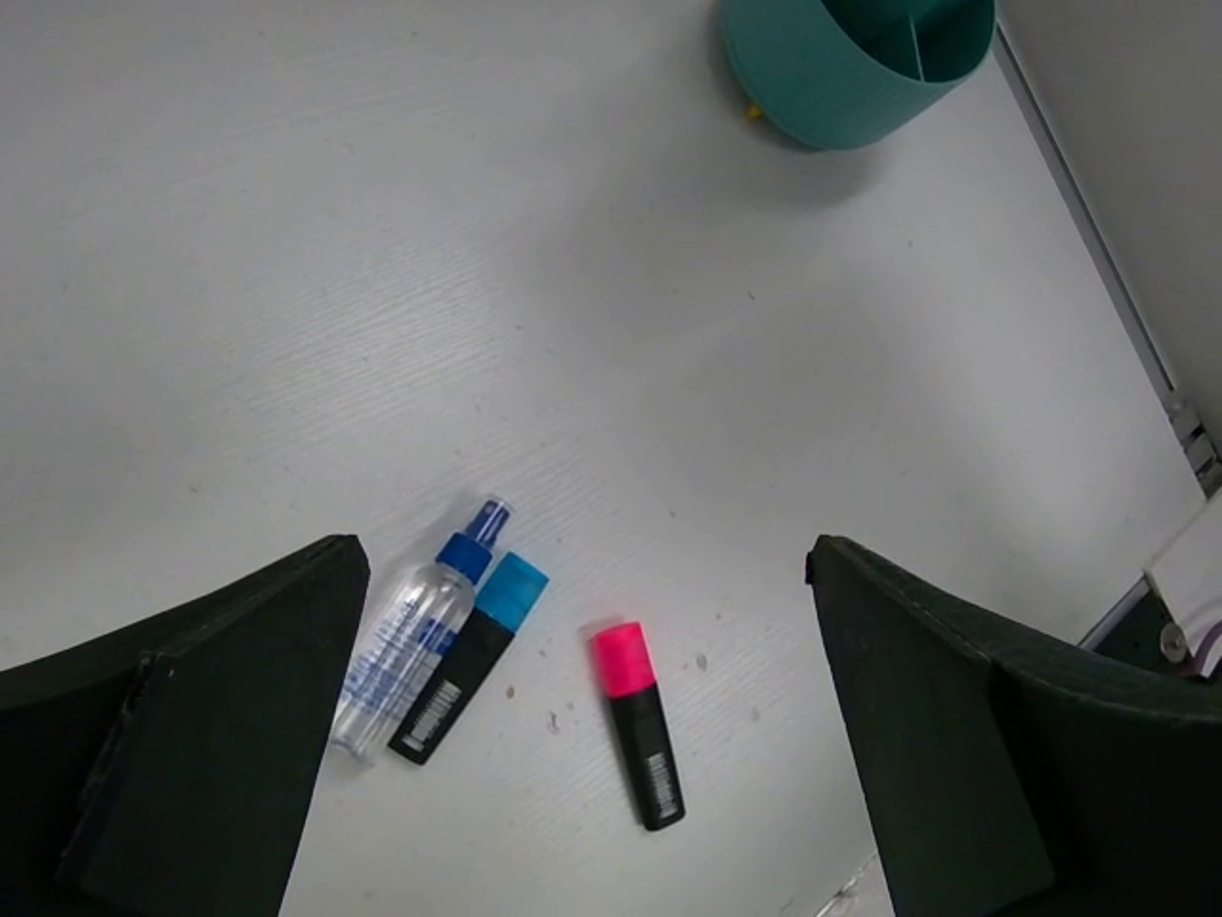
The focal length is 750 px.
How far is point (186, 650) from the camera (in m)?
0.089
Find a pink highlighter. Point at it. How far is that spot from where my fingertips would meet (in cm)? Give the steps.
Where the fingertips would meet: pixel (586, 551), depth ≈ 14.9 cm
Pink highlighter: pixel (621, 654), depth ≈ 38.1 cm
Ahead = object depth − fingertip depth = 38.1 − 14.9 = 23.2 cm
Right of the fingertips ≈ 0.9 cm
Down from the fingertips ≈ 7.8 cm
Total distance = √(ahead² + right² + down²) = √(23.2² + 0.9² + 7.8²) = 24.5 cm
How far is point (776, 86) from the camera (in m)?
0.438
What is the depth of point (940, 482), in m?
0.501
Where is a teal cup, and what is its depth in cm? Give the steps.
Location: (837, 71)
Edge pixels: (736, 74), (970, 74)
Apparent size = 970 − 736 = 234 px
Actual size ≈ 13.7 cm
Depth = focal length × actual size / apparent size = 750 × 13.7 / 234 = 43.9 cm
